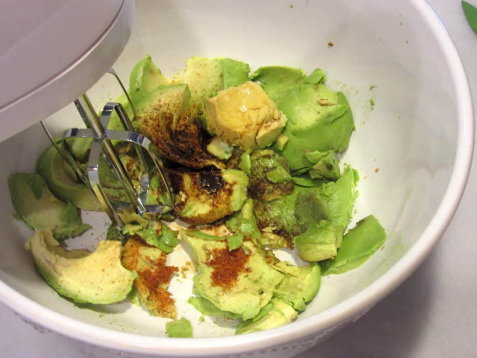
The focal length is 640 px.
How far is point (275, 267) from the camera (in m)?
0.366
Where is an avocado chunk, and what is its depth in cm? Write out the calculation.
Location: (82, 270)
Endpoints: (32, 252), (131, 287)
Size in pixels = sqrt((131 - 32)^2 + (287 - 252)^2) = 105 px
Real size: about 5.8 cm
Distance = focal length * real size / size in pixels = 640 * 5.8 / 105 = 35.4 cm
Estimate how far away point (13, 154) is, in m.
0.376
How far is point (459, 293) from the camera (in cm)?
37.8
